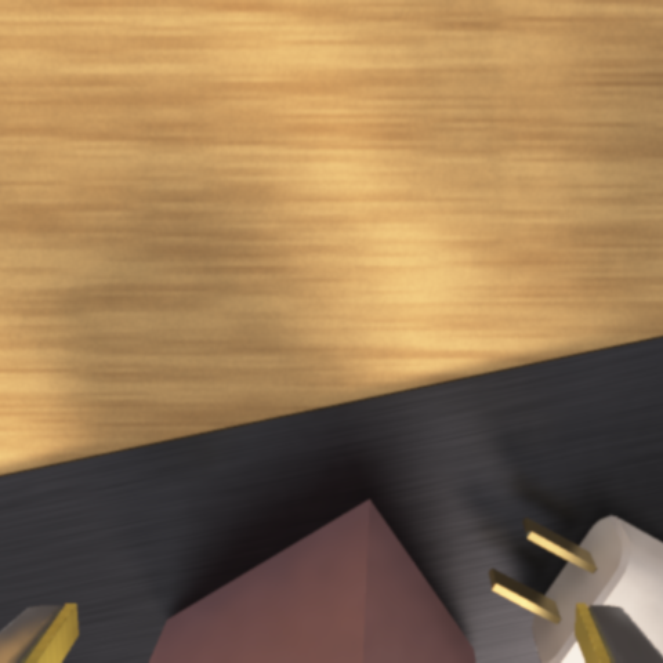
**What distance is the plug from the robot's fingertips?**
5.7 centimeters.

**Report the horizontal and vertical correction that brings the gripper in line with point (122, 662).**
4.7 centimeters to the left and 3.3 centimeters down.

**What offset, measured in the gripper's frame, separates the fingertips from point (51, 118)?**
5.2 centimeters to the left, 8.1 centimeters up and 3.7 centimeters forward.

